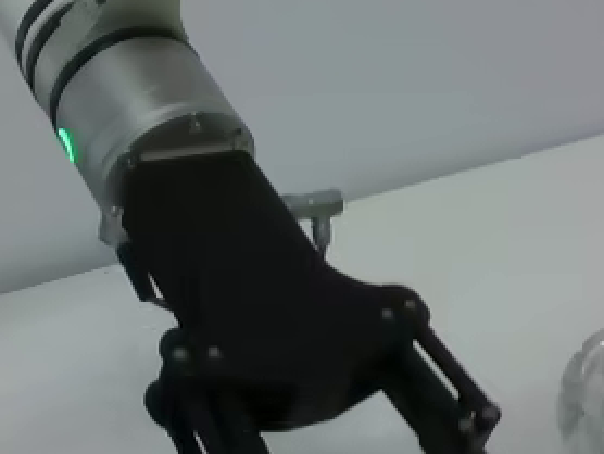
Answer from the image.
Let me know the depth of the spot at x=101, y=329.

738 millimetres

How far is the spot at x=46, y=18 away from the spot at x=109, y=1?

32 millimetres

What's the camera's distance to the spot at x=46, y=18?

475 millimetres

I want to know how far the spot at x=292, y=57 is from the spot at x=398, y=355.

470 millimetres

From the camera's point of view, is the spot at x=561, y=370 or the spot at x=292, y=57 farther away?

the spot at x=292, y=57

